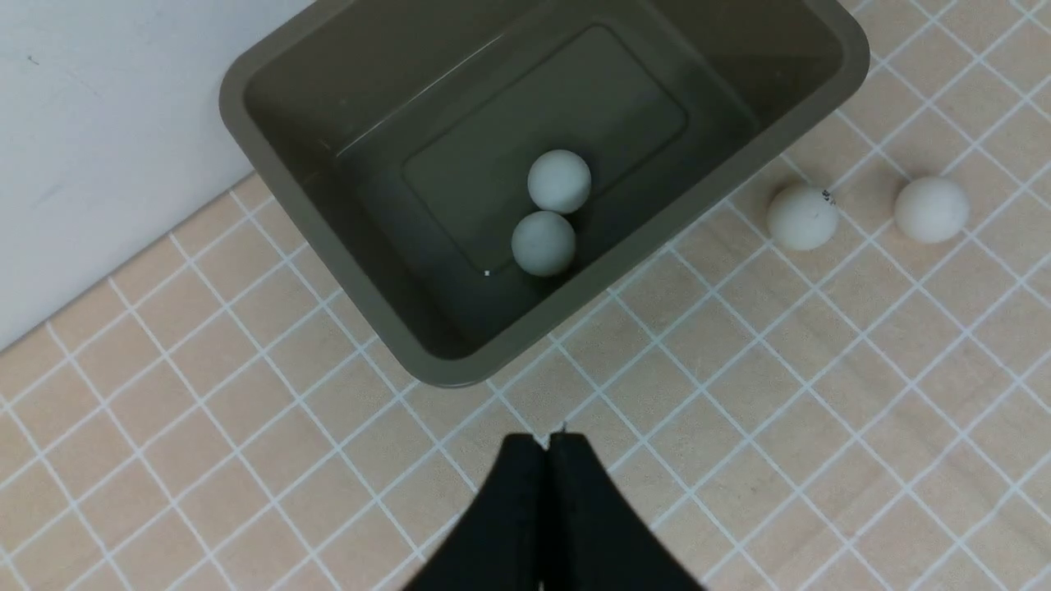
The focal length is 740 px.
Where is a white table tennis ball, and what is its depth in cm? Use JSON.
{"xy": [932, 208], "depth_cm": 45.1}
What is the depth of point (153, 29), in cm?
34.3
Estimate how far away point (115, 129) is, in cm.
37.9
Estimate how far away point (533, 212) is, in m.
0.471
